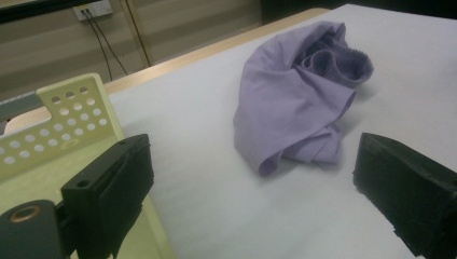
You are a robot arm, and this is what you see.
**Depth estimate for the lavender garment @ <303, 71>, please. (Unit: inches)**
~11.6 inches

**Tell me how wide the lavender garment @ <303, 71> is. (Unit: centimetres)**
~12.5 centimetres

